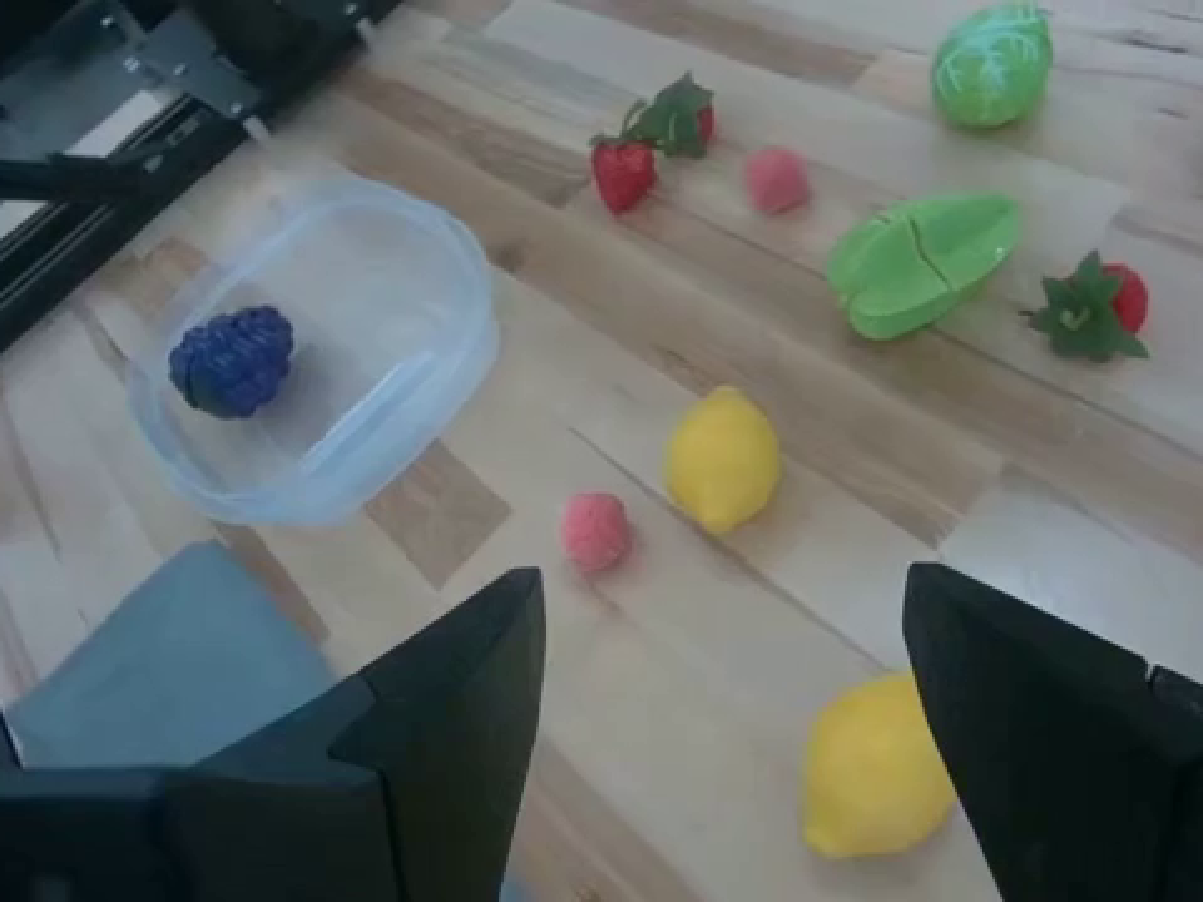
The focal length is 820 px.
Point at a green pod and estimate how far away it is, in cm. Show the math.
Pixel: (923, 251)
Opposite edges: (839, 303), (1016, 209)
Span in pixels = sqrt((1016 - 839)^2 + (303 - 209)^2) = 200 px
Real span: about 7.7 cm
Depth = focal length * real span / span in pixels = 820 * 7.7 / 200 = 31.6 cm
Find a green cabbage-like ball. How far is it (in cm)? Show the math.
Pixel: (993, 58)
Opposite edges: (933, 65), (1048, 65)
Span in pixels = 1048 - 933 = 115 px
Real span: about 4.6 cm
Depth = focal length * real span / span in pixels = 820 * 4.6 / 115 = 32.8 cm
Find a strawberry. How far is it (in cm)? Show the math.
Pixel: (1093, 314)
Opposite edges: (1088, 254), (1088, 357)
Span in pixels = 357 - 254 = 103 px
Real span: about 3.6 cm
Depth = focal length * real span / span in pixels = 820 * 3.6 / 103 = 28.7 cm
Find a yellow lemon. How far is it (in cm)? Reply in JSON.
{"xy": [878, 787], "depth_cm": 22.2}
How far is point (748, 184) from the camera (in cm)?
37.8
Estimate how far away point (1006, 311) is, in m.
0.320
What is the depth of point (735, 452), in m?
0.287
